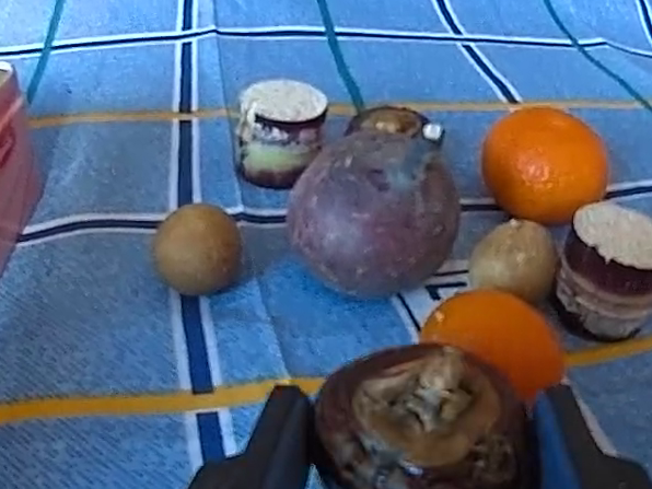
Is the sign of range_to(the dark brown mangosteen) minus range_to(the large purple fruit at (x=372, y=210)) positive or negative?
negative

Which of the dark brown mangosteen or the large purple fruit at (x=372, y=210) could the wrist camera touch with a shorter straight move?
the dark brown mangosteen

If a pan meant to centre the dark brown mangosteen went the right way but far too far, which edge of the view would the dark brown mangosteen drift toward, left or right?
left

